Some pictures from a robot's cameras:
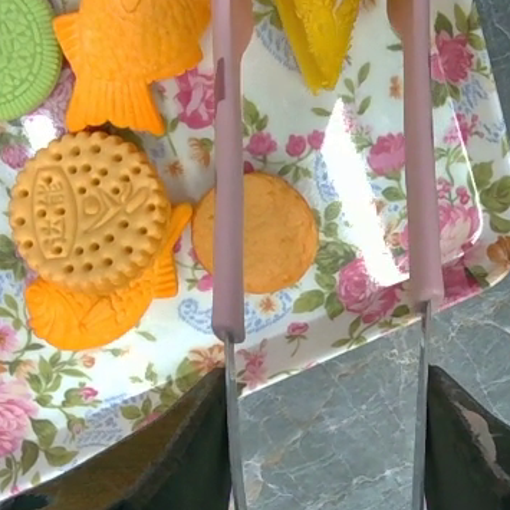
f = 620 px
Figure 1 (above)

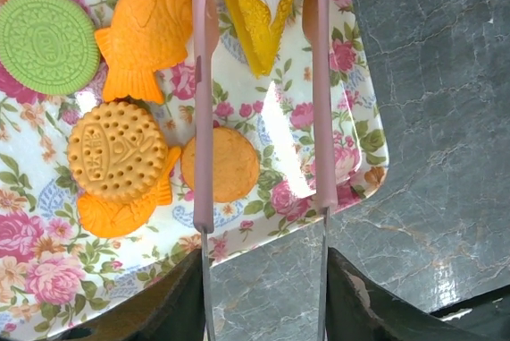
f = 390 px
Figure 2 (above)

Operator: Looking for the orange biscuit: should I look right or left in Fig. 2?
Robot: left
